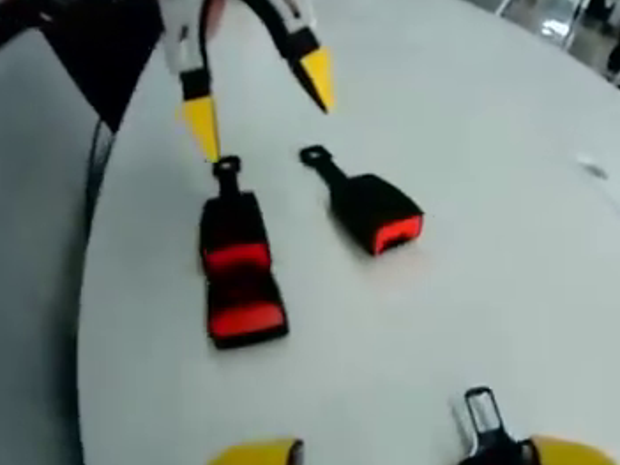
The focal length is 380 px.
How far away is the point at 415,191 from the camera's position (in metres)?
0.35

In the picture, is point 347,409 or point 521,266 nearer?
point 347,409

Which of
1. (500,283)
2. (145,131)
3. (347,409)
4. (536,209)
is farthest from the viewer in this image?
(145,131)

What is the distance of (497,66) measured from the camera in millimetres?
666

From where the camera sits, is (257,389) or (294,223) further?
(294,223)

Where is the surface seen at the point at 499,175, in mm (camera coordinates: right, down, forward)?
(207, -69, 377)

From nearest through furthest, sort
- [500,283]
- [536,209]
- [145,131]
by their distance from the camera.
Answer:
1. [500,283]
2. [536,209]
3. [145,131]

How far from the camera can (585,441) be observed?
0.17 meters

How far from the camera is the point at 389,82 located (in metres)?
0.53

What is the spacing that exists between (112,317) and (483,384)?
273 mm

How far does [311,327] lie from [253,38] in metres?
0.64

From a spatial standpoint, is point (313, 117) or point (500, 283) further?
point (313, 117)

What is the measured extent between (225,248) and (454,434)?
0.635 ft

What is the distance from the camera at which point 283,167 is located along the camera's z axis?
1.212ft

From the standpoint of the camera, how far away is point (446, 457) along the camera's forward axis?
0.18 m

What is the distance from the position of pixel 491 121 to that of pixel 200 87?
0.41 m

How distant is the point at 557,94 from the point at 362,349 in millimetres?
692

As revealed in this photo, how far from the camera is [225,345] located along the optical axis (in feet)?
0.75

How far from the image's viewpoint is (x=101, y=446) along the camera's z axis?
7.30 inches

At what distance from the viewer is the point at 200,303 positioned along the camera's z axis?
10.25 inches

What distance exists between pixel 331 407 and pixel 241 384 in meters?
0.06

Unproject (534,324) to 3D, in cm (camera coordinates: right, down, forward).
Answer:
(17.2, 6.9, 24.5)

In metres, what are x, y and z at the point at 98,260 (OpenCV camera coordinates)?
(-0.187, 0.018, 0.289)
